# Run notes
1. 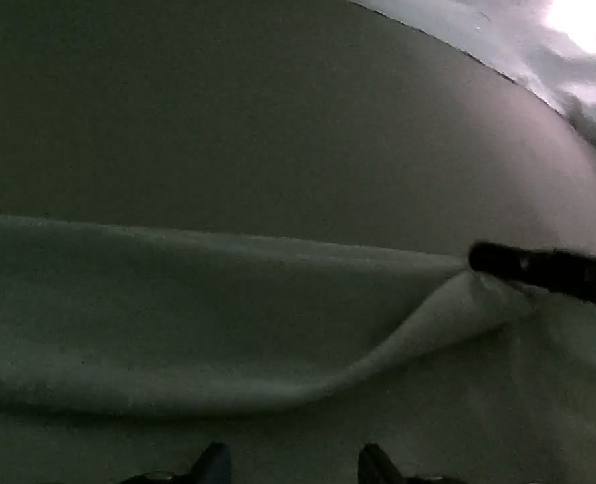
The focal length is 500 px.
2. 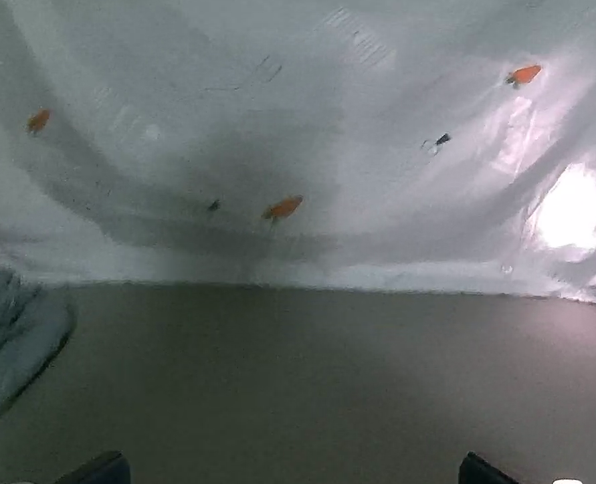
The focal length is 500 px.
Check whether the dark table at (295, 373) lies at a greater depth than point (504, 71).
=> no
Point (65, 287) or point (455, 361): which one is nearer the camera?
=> point (455, 361)
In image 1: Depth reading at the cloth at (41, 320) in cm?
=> approx. 15.4 cm
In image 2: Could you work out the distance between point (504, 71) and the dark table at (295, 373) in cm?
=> approx. 59.6 cm
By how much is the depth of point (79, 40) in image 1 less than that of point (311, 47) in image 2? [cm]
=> 48.1 cm
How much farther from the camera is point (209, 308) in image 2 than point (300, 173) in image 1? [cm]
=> 51.2 cm
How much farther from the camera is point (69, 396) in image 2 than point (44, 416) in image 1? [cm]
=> 42.2 cm
